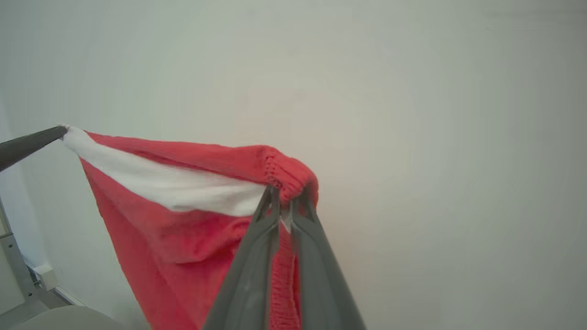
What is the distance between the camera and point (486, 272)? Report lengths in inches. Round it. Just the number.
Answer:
10
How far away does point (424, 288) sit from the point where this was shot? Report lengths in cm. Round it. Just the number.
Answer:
28
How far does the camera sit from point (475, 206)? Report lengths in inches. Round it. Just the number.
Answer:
9
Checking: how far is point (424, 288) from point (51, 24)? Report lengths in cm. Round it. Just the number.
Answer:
98
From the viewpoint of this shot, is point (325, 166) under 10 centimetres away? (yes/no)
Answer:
No.
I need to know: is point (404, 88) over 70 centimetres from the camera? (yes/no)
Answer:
No.
